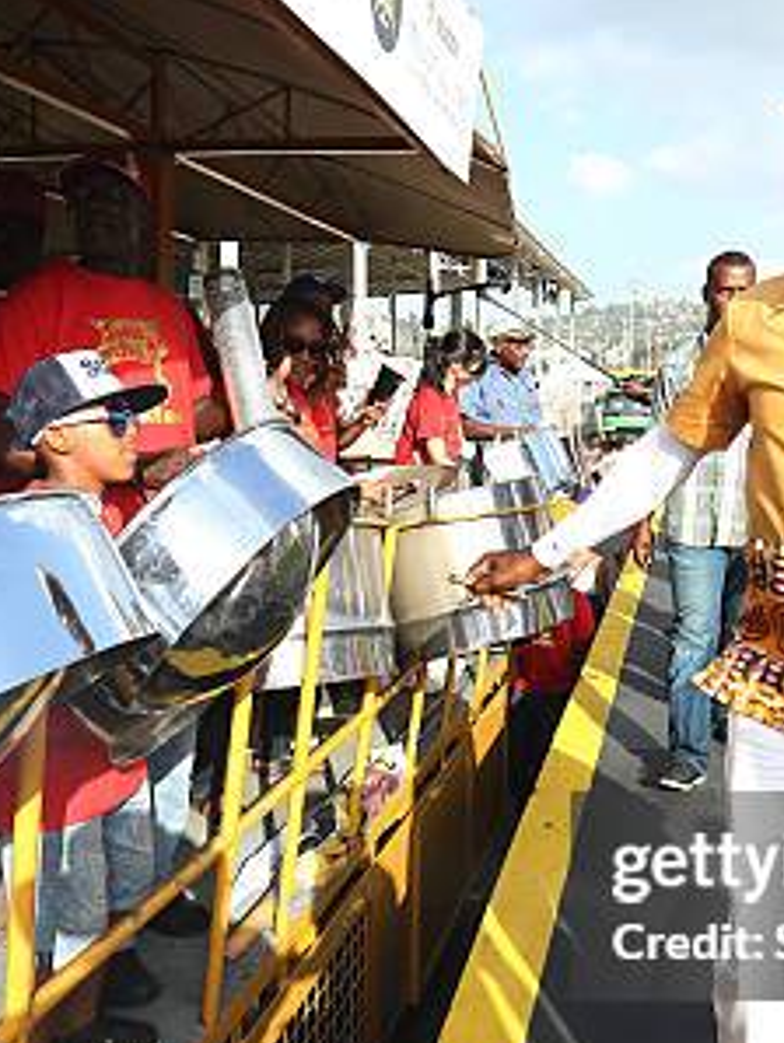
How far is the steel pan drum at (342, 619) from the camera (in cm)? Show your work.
Edge pixels: (374, 523), (269, 691)
True span ≈ 35.9 cm
Span in the image = √((374 - 269)² + (691 - 523)²) = 198 px
Focal length ≈ 1270 px
Distance from the camera = focal length × true span / span in the image = 1270 × 35.9 / 198 = 230.3 cm
